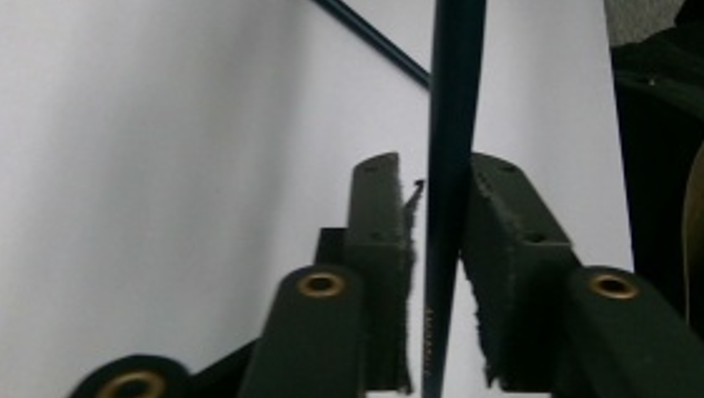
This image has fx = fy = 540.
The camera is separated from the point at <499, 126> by 20.8 cm.
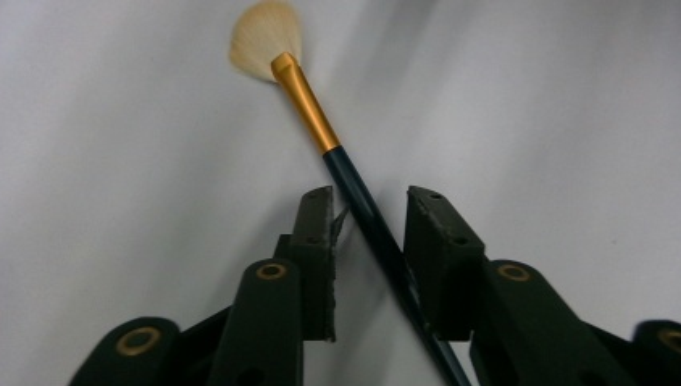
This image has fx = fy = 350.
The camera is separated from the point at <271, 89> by 11.7 cm.
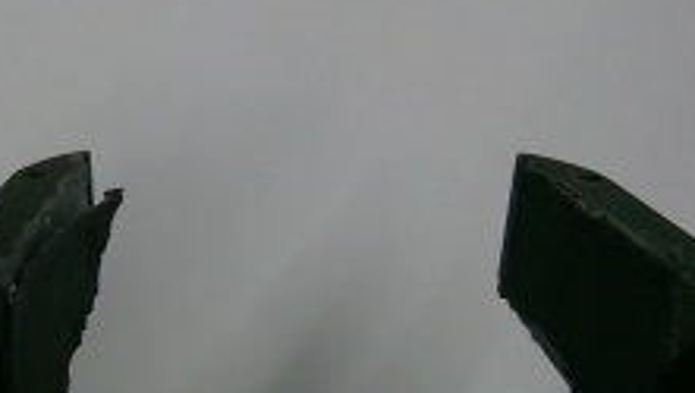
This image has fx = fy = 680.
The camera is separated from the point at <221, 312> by 16.8 cm.
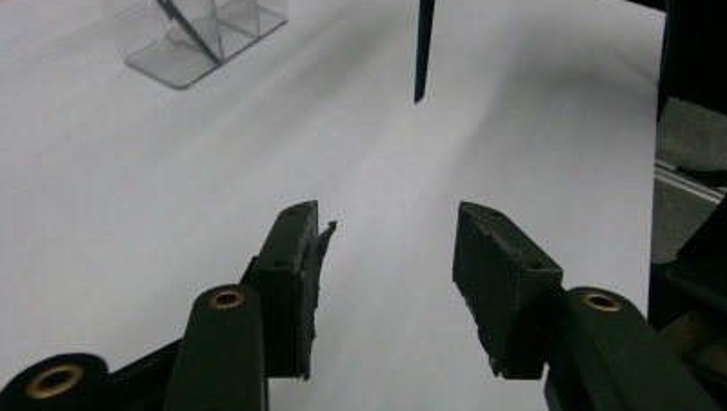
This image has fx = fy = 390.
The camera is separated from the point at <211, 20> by 26.2 cm.
